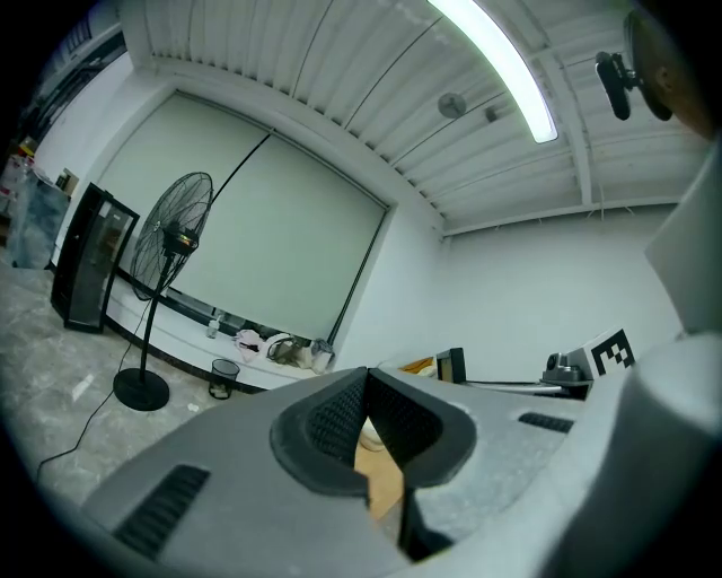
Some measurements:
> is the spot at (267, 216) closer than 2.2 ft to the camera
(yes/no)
No.
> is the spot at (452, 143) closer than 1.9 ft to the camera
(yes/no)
No.
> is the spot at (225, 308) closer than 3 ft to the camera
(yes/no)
No.
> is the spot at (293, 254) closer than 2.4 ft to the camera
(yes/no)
No.
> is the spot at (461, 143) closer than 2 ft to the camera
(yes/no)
No.
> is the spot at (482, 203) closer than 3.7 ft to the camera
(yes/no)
No.
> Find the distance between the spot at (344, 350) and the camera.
5.4 ft.
